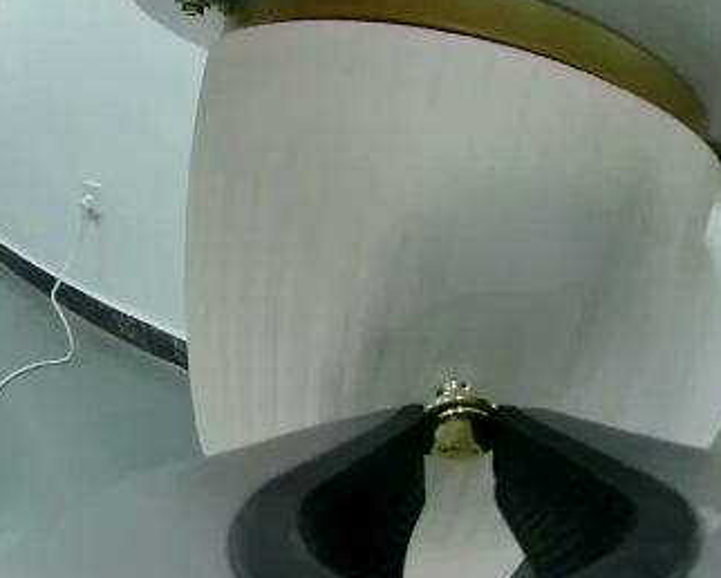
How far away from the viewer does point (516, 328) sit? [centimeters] 11.5
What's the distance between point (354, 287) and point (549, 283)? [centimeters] 7.0
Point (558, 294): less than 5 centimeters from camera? No
